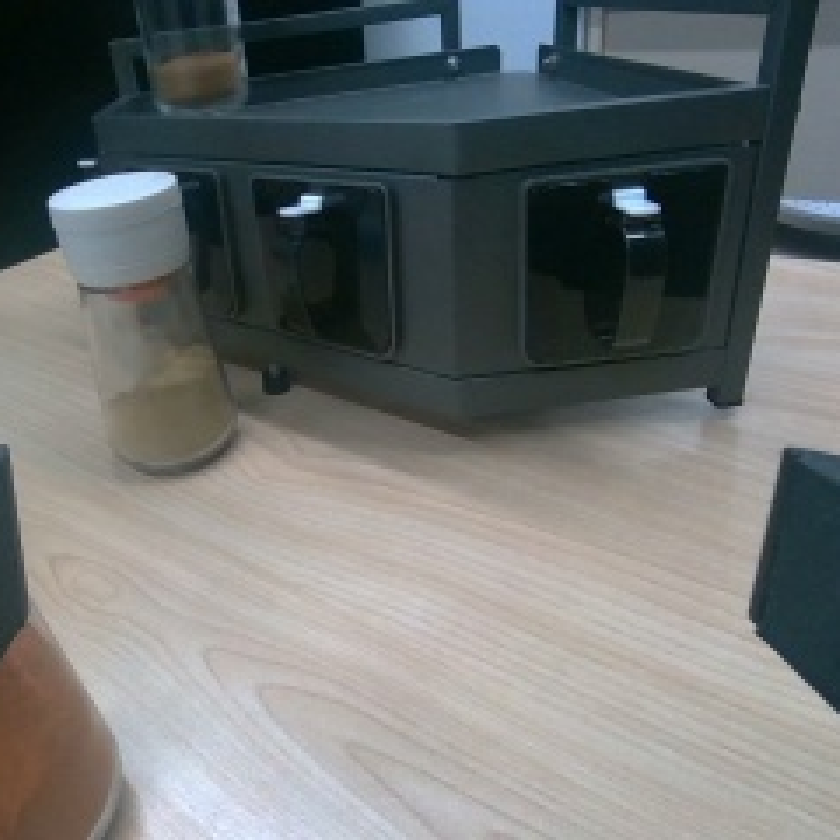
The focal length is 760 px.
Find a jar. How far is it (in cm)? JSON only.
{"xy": [113, 215], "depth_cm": 32.4}
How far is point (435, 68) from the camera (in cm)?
57.6
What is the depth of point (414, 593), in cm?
30.0
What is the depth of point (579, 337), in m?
0.346
